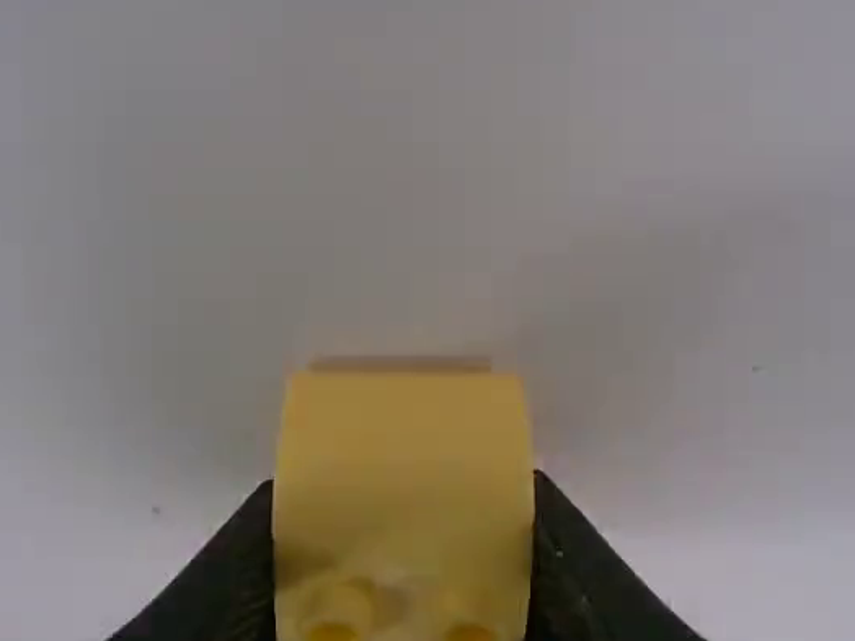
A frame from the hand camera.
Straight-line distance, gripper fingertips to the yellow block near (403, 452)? Close to 2.2 centimetres.
